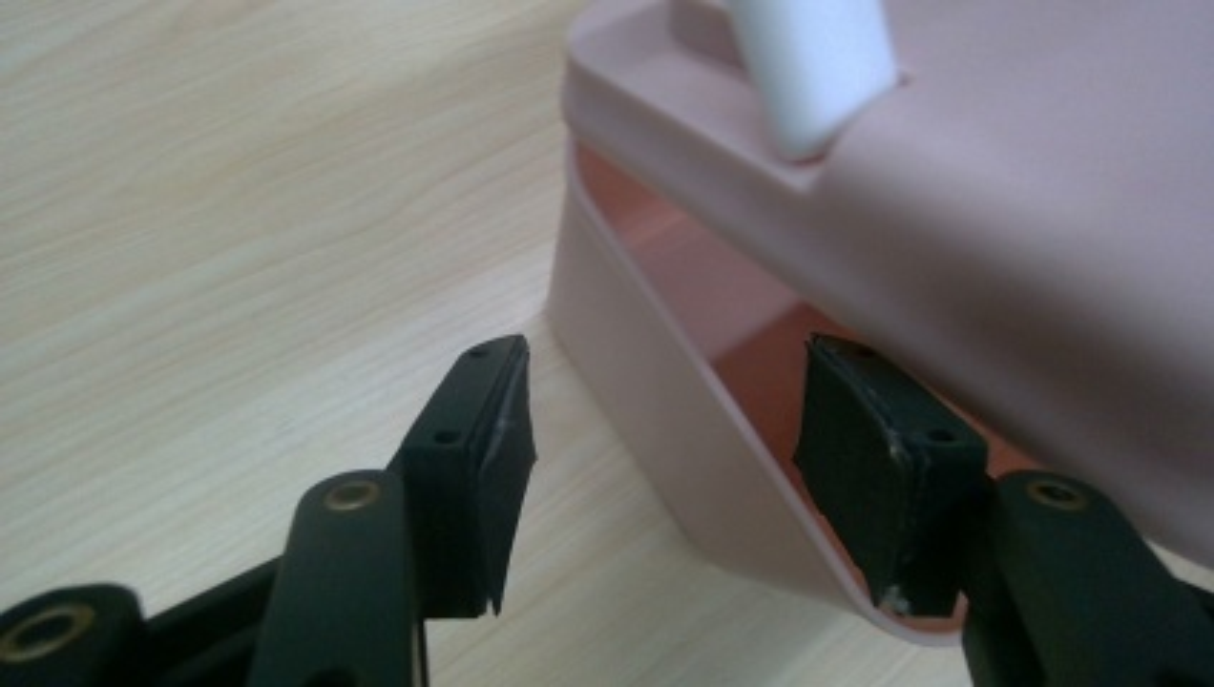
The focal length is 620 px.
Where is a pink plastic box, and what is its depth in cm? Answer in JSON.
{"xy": [989, 236], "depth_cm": 8.7}
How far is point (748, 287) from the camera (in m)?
0.292
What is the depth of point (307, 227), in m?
0.264
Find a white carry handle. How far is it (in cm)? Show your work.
Pixel: (814, 47)
Edges: (757, 82), (890, 44)
Apparent size = sqrt((890 - 757)^2 + (82 - 44)^2) = 138 px
Real size: about 2.3 cm
Distance from the camera = focal length * real size / apparent size = 620 * 2.3 / 138 = 10.3 cm
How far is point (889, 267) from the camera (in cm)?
9.4
